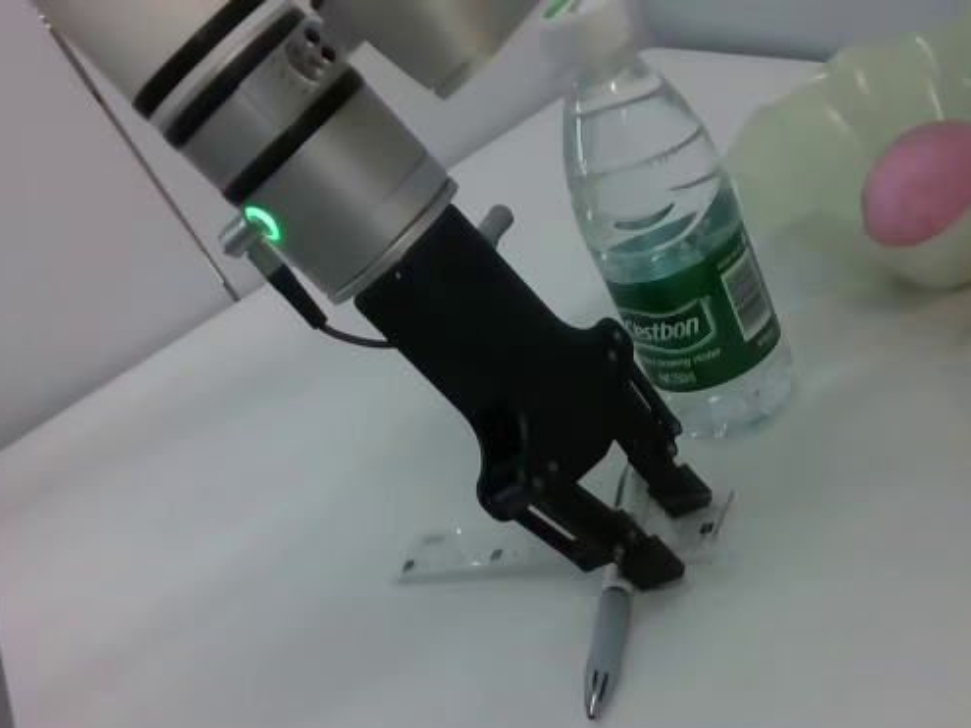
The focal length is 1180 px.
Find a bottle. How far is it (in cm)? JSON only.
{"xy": [673, 256], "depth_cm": 43.9}
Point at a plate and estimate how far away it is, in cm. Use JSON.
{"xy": [866, 99], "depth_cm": 60.7}
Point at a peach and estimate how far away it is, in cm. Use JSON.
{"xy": [934, 181], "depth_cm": 48.0}
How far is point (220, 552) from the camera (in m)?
0.589
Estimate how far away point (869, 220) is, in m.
0.503
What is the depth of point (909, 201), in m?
0.485
